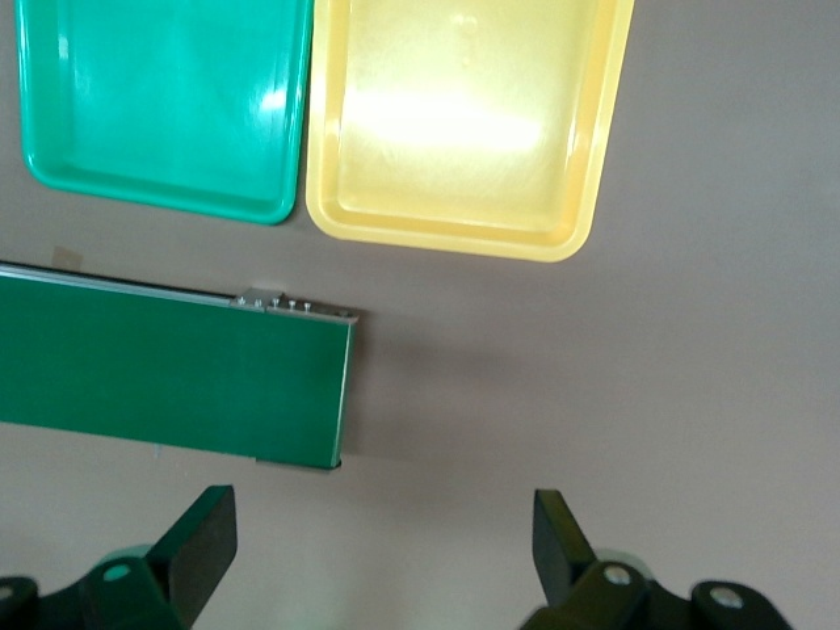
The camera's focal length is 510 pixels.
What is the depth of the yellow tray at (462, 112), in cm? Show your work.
Physical size ~ 26.5 cm
Edges: (309, 118), (608, 131)
Apparent size = sqrt((608 - 309)**2 + (131 - 118)**2) = 299 px
Depth = focal length * physical size / apparent size = 510 * 26.5 / 299 = 45.2 cm
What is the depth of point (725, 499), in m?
0.575
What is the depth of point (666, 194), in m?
0.486
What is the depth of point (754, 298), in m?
0.511
